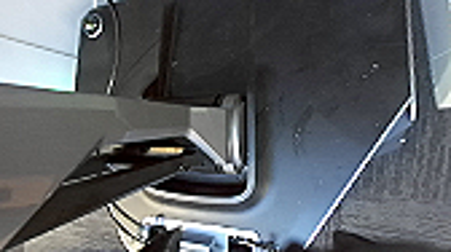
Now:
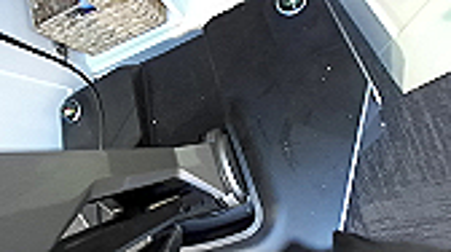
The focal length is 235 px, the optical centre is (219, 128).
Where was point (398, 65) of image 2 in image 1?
[447, 81]
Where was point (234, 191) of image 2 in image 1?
[235, 161]
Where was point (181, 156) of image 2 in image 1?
[194, 117]
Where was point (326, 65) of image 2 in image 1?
[373, 62]
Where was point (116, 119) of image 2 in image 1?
[137, 49]
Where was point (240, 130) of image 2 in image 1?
[259, 101]
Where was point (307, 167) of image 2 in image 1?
[312, 159]
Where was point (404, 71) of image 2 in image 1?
[449, 88]
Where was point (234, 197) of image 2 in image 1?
[233, 166]
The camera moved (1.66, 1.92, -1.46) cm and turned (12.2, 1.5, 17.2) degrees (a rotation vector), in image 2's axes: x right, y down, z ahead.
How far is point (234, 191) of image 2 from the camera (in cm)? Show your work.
In image 1: (235, 161)
Lens distortion: small
With the camera's turn undone = (235, 161) rotated by (-12.2, -1.5, -17.2) degrees = (247, 208)
Parallax in y = 208 − 191 = 17 px
Pixels from centre = 208 − 128 = 80 px
Depth = (focal length × move down − pixels from centre × move ahead) / parallax = (235 × 1.92 − 80 × (-1.46)) / 17 = (451.2 − (-116.8)) / 17 = 568 / 17 = 33.4 cm
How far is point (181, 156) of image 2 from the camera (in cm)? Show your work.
In image 1: (194, 117)
Lens distortion: small
With the camera's turn undone = (194, 117) rotated by (-12.2, -1.5, -17.2) degrees = (193, 176)
Parallax in y = 176 − 156 = 20 px
Pixels from centre = 176 − 128 = 48 px
Depth = (focal length × move down − pixels from centre × move ahead) / parallax = (235 × 1.92 − 48 × (-1.46)) / 20 = (451.2 − (-70.08)) / 20 = 521.28 / 20 = 26.1 cm
